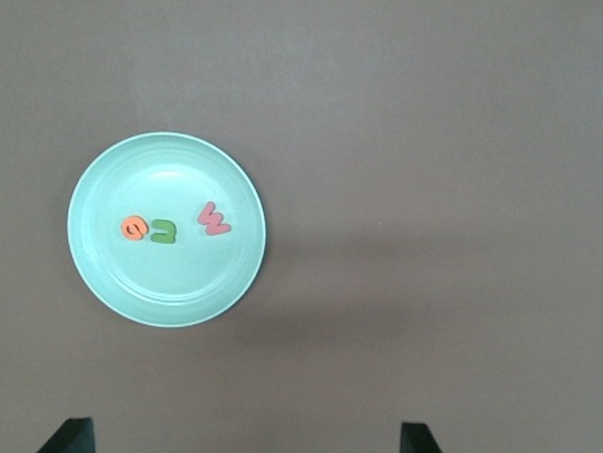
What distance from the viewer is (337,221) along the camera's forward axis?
0.541 metres

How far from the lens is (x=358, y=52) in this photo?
1.696 ft

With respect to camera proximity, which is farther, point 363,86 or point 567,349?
point 567,349

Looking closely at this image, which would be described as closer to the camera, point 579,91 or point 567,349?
point 579,91

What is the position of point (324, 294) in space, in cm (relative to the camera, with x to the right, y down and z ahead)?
(2.5, 7.2, 55.2)

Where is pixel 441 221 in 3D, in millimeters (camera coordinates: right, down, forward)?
(145, -5, 543)

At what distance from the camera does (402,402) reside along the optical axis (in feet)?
1.869

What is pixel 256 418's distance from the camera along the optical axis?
1.871ft

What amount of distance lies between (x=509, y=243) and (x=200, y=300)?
329 millimetres

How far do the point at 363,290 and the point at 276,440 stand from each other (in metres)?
0.198

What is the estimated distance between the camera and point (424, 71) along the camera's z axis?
52.1 cm

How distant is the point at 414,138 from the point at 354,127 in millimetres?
62

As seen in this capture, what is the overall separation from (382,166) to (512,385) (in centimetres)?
28.1

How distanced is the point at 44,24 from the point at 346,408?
1.657ft

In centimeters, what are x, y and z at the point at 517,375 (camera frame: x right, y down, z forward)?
(23.7, 16.4, 56.7)

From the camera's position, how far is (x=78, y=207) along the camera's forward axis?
0.511 metres

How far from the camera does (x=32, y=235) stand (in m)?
0.535

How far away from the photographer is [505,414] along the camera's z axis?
573mm

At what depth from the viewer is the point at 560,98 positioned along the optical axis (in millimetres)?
528

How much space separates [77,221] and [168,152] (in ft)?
0.379
